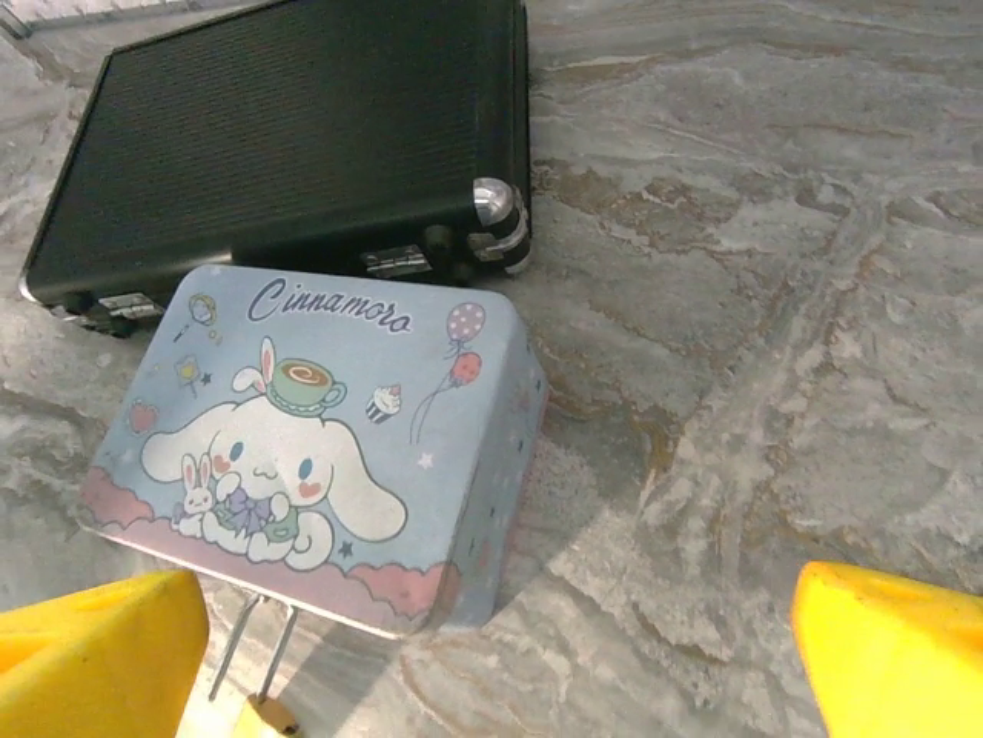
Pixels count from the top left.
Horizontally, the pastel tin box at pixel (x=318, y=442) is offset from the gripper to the left.
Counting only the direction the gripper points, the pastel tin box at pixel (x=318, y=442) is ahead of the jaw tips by 12.6cm.
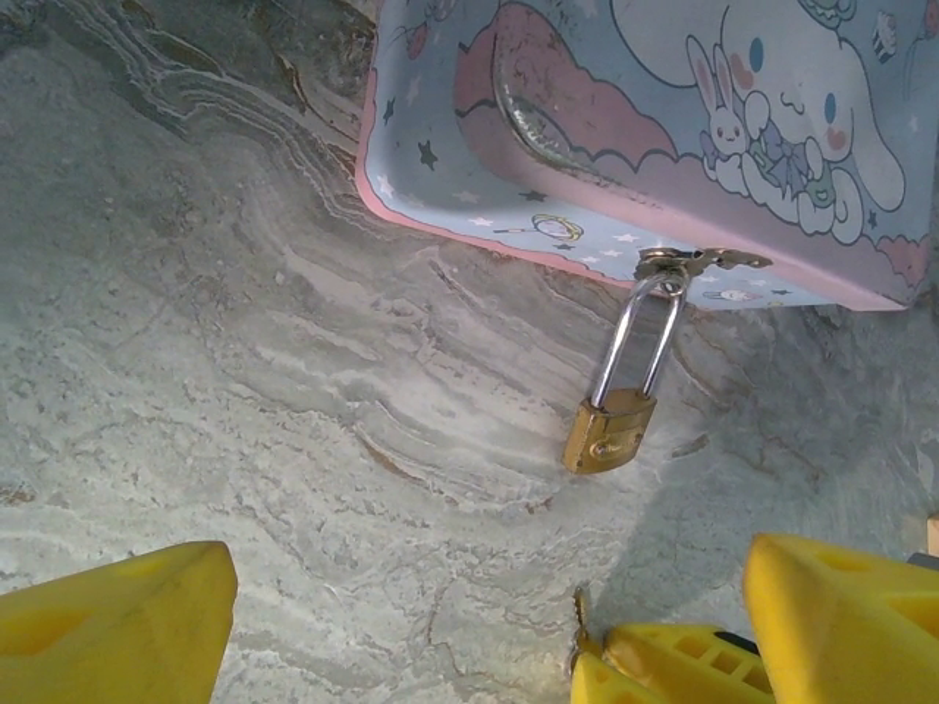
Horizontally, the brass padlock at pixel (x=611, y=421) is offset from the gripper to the right.
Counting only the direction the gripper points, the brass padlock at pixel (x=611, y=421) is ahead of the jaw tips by 9.1cm.
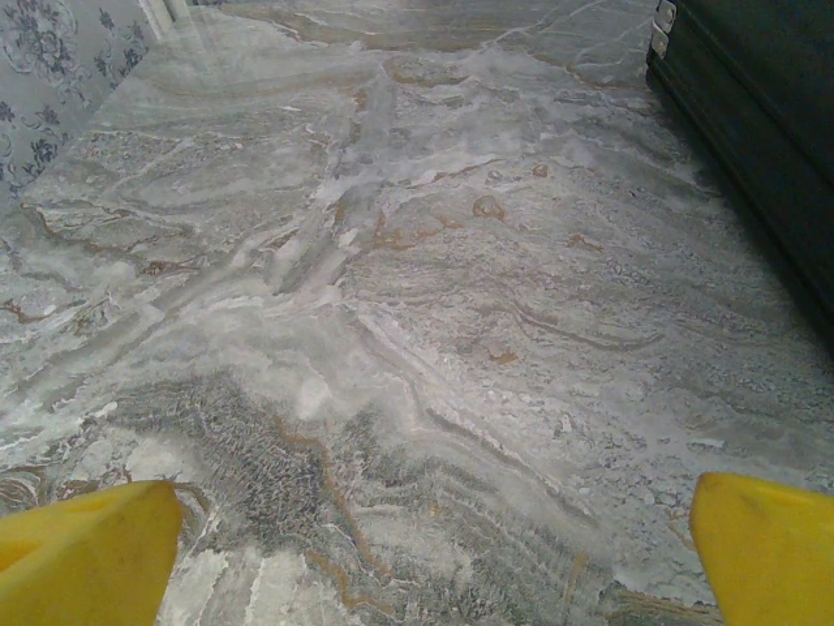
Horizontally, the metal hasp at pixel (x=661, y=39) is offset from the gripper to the right.
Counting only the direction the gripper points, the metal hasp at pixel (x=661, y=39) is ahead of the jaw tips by 19.0cm.
